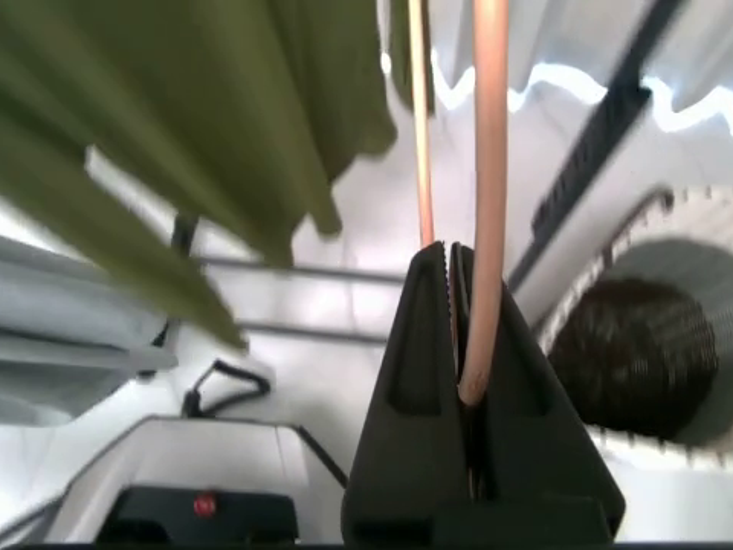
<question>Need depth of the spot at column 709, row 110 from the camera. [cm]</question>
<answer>125.7 cm</answer>
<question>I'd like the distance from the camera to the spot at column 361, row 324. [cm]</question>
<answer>110.7 cm</answer>
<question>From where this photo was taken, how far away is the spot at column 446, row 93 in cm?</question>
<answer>130.7 cm</answer>
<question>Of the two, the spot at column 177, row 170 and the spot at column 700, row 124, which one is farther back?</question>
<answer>the spot at column 700, row 124</answer>
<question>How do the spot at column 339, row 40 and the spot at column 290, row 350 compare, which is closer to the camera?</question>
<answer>the spot at column 339, row 40</answer>
